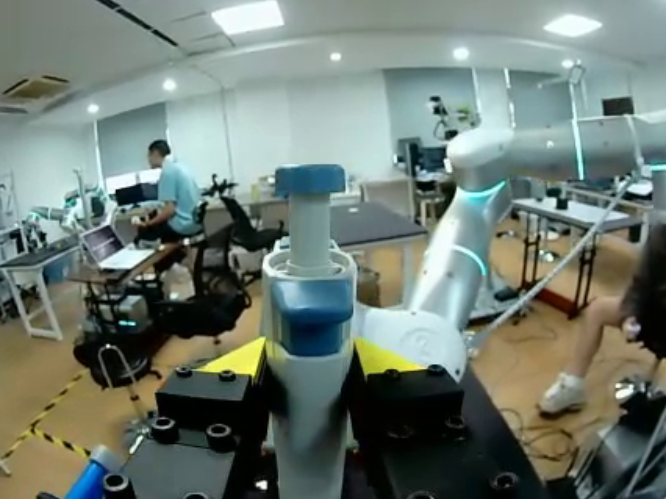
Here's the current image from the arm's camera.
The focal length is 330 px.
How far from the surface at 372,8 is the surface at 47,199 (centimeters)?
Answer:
roughly 526.1 cm
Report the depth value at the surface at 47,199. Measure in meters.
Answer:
roughly 3.719 m
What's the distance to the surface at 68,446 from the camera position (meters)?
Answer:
roughly 1.122 m
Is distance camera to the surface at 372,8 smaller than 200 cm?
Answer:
no
